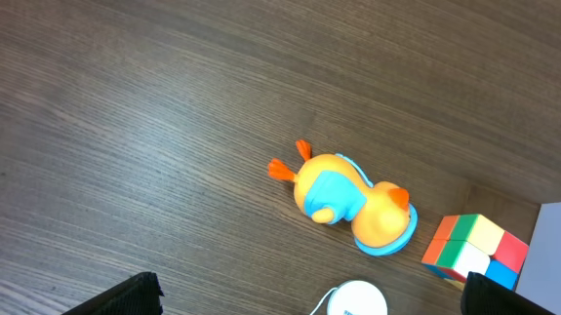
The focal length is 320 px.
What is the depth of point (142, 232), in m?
0.25
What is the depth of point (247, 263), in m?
0.26
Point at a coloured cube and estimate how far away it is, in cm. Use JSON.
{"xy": [510, 254], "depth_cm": 24.1}
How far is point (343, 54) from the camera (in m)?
0.31
